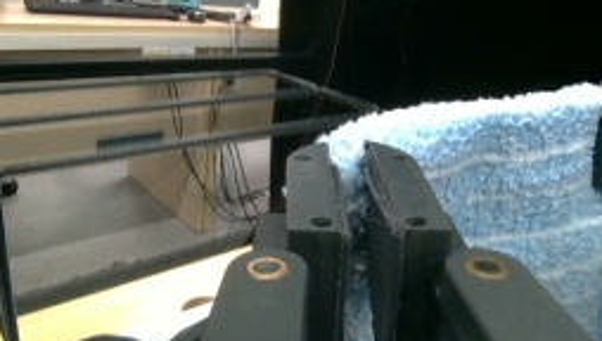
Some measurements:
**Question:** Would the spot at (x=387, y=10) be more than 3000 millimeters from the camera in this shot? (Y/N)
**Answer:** N

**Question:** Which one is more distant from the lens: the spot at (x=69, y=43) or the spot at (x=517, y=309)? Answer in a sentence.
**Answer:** The spot at (x=69, y=43) lies farther out.

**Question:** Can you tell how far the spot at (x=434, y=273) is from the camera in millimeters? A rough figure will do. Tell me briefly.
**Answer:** Roughly 78 millimeters from the viewpoint.

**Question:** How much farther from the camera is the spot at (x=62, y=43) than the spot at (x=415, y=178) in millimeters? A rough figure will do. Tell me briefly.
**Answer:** 1198 millimeters farther.

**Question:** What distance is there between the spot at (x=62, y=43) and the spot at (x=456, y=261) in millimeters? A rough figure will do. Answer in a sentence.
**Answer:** That's roughly 1414 millimeters.

